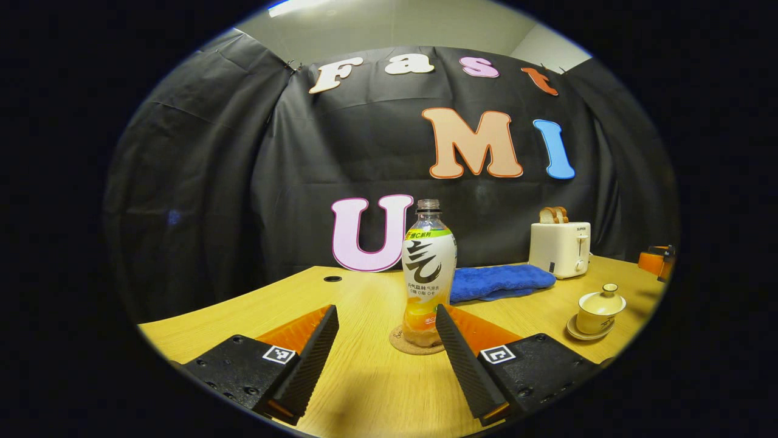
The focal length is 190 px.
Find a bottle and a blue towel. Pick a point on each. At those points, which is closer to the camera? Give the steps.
Bottle: pixel (428, 244), depth ≈ 19.1 cm
Blue towel: pixel (493, 283), depth ≈ 35.2 cm
Compare the depths: 19.1 < 35.2
Closer to the camera: bottle
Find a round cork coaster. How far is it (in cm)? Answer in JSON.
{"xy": [398, 341], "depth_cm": 22.5}
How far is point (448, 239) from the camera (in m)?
0.20
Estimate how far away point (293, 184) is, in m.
0.71
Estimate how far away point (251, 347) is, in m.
0.06
